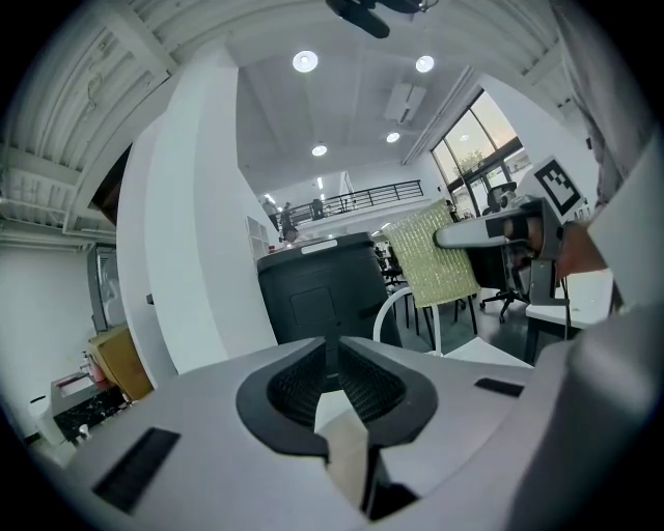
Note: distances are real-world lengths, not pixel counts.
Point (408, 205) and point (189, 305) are 670 cm apart.
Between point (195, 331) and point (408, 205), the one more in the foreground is point (195, 331).
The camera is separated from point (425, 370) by 6 cm.
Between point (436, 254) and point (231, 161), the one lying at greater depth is point (231, 161).
